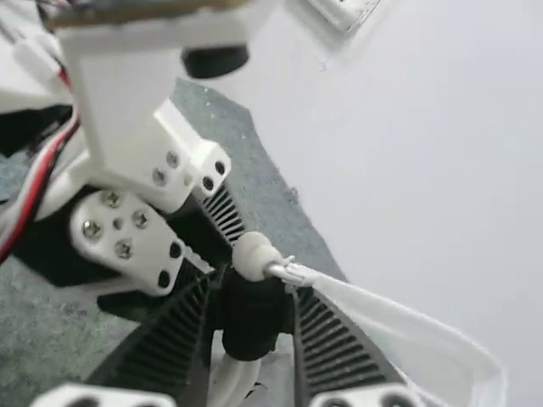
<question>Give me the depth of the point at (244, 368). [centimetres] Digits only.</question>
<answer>13.2</answer>
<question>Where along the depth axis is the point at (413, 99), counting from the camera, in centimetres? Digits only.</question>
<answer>53.0</answer>
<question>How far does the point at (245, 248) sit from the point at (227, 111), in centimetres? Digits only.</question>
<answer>65.6</answer>
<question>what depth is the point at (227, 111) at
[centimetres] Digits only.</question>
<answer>74.1</answer>
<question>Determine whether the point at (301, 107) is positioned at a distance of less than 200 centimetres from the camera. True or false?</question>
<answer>True</answer>
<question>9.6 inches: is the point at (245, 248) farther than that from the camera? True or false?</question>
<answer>False</answer>
